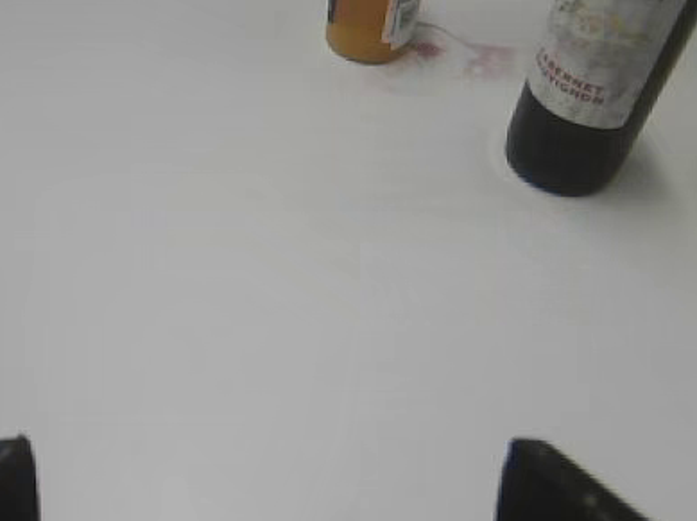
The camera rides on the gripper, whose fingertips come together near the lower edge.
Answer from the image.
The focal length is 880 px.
how much left or right till im lined up with the wine bottle at x=626, y=29
No need to be exact. Don't use digits.
=> One hundred fifty-five millimetres to the right.
How far does the hand have to reach forward to get level with the wine bottle at x=626, y=29? No need to be exact. Don't use digits.
=> Two hundred eighty-nine millimetres.
How far is the wine bottle at x=626, y=29 displaced vertically from the end effector's aim, in the end effector frame? No need to be exact. Don't use digits.
=> Thirty-seven millimetres up.
